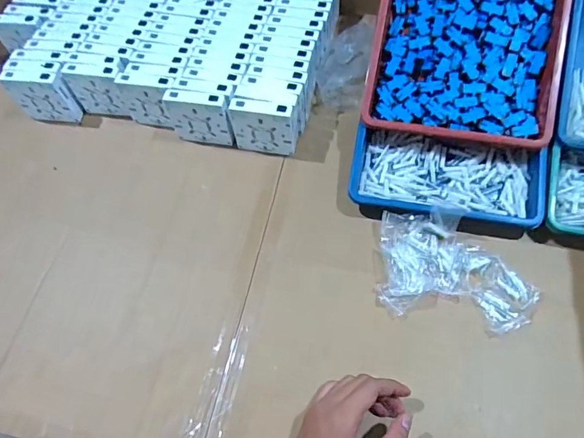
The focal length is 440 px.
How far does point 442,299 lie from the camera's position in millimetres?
517

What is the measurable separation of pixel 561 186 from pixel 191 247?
48.4 centimetres

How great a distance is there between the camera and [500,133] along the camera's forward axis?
22.01 inches

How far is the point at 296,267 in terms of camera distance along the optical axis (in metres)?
0.56

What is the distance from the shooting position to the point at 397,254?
532mm

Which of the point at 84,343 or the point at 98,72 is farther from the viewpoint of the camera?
the point at 98,72

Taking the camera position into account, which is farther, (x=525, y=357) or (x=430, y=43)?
(x=430, y=43)

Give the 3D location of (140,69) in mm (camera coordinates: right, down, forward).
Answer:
(-215, -213, 620)

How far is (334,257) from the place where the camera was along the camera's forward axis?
1.835 ft

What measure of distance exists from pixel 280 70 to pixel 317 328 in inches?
13.69

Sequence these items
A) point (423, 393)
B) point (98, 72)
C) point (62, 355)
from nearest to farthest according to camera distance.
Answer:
point (423, 393) → point (62, 355) → point (98, 72)

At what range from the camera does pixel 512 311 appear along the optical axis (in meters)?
0.50

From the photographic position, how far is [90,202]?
0.64m

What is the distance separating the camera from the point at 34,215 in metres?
0.63

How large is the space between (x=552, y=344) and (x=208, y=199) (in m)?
0.46

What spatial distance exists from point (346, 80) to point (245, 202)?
24.2 cm

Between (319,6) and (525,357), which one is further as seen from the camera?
(319,6)

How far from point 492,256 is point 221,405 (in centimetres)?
36.4

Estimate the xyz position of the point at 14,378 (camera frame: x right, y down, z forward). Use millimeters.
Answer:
(-332, 191, 522)

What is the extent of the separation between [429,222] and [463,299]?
0.10 meters

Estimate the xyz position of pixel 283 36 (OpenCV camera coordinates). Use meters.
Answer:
(-0.013, -0.263, 0.630)

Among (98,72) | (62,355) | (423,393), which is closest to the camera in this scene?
(423,393)

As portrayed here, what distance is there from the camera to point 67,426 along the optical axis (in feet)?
1.63
